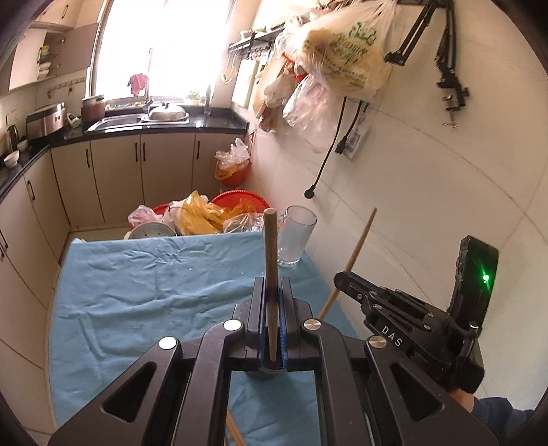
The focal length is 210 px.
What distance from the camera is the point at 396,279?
46.4 cm

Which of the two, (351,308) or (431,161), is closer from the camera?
(431,161)

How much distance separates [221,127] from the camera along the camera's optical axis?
122.6 centimetres

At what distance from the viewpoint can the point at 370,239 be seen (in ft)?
1.77

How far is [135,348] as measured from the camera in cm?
28.6

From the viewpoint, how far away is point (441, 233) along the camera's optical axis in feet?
1.14

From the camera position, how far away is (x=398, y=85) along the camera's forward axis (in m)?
0.37

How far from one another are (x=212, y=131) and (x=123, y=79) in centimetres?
106.8

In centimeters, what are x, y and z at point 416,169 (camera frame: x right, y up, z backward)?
(33.3, 13.5, -39.0)

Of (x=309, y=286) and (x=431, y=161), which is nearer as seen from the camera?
(x=431, y=161)

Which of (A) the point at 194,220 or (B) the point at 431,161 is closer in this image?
(B) the point at 431,161

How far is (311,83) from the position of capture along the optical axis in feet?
1.65

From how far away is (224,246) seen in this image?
560 mm

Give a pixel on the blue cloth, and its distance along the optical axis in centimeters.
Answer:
[144,275], 41.6 centimeters

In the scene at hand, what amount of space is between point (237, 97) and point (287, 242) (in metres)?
1.34

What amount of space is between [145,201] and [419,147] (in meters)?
1.57

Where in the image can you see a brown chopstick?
(269, 247)

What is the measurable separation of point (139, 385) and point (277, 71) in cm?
101.0

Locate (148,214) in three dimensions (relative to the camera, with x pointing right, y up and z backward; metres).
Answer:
(-0.533, 0.062, -0.791)
